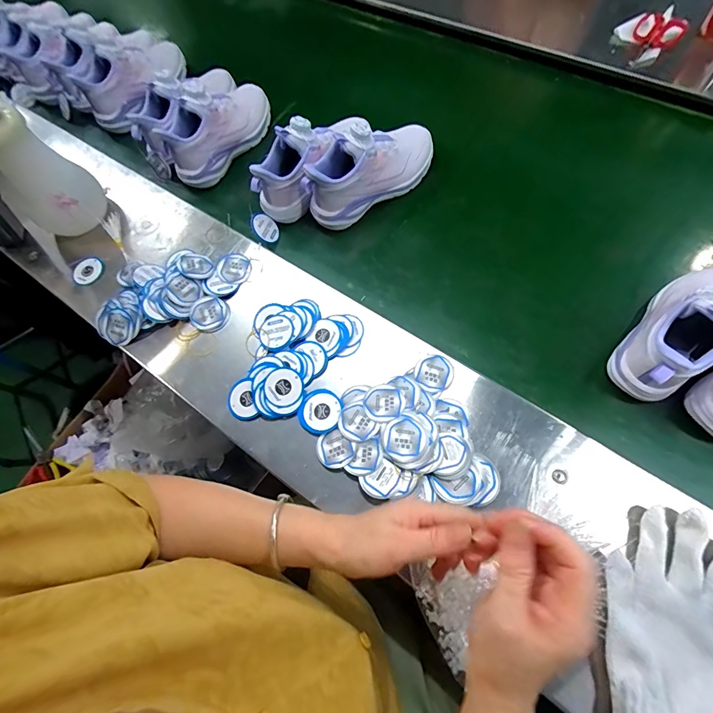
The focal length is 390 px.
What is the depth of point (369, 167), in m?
0.533
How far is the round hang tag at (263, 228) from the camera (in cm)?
59.5
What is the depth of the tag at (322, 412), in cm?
46.6
